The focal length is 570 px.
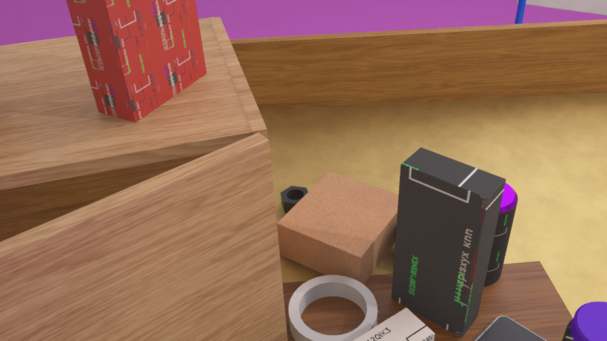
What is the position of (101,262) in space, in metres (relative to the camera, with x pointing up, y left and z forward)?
(-0.061, 0.135, 0.380)

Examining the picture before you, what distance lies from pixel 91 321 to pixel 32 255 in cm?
7.6

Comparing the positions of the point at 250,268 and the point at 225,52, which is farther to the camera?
the point at 225,52

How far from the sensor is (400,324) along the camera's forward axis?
22.29 inches

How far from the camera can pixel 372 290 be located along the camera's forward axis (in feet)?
2.239

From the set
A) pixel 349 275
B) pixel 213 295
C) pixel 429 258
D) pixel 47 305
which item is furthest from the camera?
pixel 349 275

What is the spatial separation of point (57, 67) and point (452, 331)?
0.492 m

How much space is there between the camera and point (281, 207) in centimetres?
81.8

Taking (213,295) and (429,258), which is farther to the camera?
(429,258)

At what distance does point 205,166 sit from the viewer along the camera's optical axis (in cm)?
40.0

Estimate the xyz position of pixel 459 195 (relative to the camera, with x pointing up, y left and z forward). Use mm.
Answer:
(-24, -145, 527)

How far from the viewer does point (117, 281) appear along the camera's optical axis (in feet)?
1.300

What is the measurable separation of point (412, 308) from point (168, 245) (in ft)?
1.129

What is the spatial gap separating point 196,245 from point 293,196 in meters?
0.402

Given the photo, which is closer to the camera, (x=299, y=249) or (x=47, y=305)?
(x=47, y=305)

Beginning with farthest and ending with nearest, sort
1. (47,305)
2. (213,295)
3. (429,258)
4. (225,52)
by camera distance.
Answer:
(429,258) > (225,52) > (213,295) > (47,305)

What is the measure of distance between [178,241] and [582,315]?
12.90 inches

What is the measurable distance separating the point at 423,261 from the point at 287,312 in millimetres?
172

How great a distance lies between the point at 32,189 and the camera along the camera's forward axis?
2.274 feet

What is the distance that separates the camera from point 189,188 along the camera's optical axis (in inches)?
15.69

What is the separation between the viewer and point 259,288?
49.8cm

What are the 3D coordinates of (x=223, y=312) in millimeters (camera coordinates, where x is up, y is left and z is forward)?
(-120, 67, 482)

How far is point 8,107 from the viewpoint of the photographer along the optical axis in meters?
0.482
